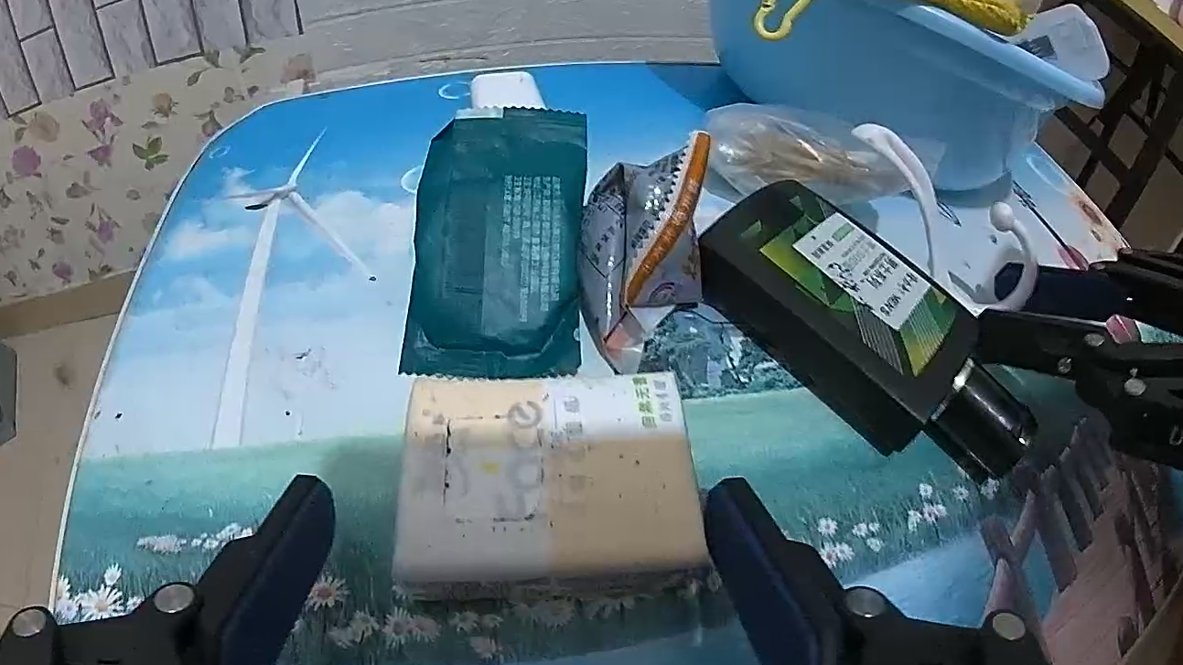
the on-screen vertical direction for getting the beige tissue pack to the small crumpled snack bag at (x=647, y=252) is up
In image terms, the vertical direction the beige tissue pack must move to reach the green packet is up.
